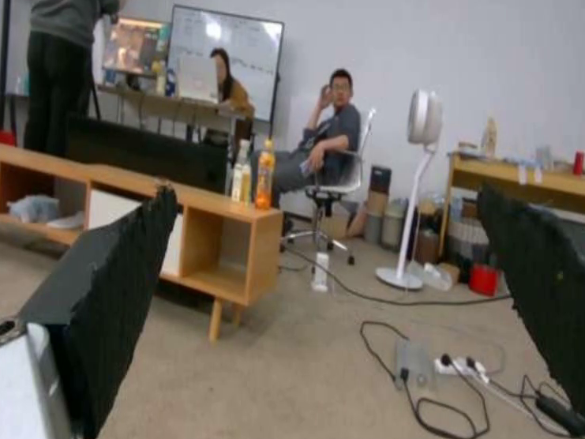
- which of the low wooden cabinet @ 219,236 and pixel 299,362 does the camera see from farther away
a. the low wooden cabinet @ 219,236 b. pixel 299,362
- a
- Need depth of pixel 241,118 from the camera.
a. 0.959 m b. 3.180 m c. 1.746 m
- b
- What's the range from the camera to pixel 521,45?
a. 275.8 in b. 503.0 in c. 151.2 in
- c
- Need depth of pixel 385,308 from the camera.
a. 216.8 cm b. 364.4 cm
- a
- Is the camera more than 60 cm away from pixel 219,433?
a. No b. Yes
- b
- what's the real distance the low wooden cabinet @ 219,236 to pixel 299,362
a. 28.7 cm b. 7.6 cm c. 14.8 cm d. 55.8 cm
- d
